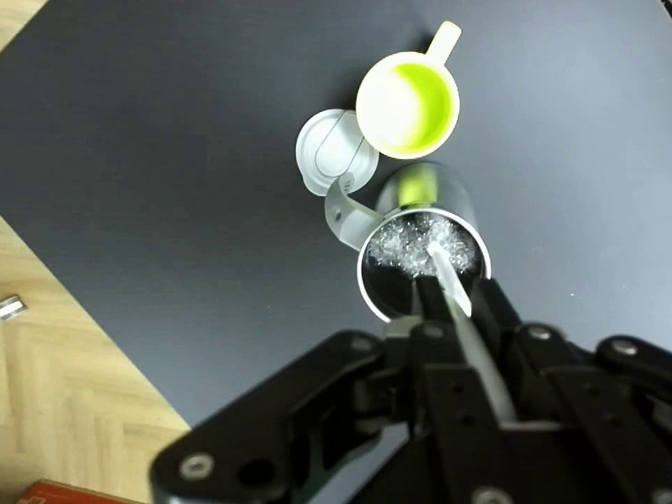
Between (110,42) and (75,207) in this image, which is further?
(75,207)

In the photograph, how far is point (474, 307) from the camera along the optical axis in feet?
0.533

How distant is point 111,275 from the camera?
626mm

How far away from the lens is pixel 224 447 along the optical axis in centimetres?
8.8

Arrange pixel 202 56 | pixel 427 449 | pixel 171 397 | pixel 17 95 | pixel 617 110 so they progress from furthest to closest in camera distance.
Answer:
pixel 171 397, pixel 17 95, pixel 202 56, pixel 617 110, pixel 427 449

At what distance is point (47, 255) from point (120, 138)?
17.6 cm

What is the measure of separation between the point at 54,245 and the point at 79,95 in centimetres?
17.9

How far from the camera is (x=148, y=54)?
0.543 m

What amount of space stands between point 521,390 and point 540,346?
0.012 m

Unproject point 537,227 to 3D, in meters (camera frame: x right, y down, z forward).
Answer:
(0.212, -0.025, 0.526)

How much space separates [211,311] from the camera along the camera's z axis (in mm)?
618

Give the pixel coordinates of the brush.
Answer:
(447, 270)

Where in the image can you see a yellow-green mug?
(409, 104)

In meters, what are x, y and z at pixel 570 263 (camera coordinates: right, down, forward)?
(0.249, 0.012, 0.531)

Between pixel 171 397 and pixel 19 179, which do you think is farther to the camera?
pixel 171 397

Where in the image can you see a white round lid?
[337, 151]

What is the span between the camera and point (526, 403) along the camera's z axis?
0.114m

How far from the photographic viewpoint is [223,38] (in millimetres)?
525

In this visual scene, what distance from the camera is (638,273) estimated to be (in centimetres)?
52.1

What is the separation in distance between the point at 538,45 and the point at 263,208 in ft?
1.058
